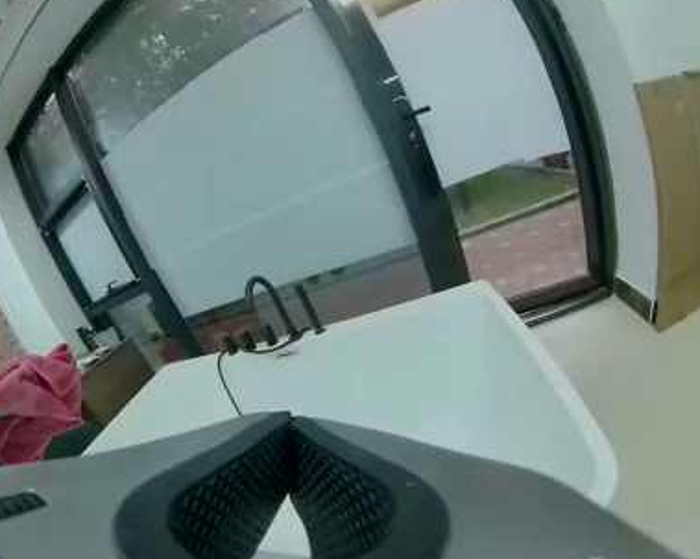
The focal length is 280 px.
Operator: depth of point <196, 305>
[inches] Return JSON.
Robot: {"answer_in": 60.7}
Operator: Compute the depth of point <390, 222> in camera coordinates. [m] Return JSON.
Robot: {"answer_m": 1.259}
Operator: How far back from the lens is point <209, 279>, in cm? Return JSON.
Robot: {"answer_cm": 145.8}
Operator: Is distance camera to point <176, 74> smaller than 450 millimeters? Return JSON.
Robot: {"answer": false}
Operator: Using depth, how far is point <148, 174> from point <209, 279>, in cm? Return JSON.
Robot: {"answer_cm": 69.9}
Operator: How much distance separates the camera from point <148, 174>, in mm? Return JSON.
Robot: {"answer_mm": 1232}
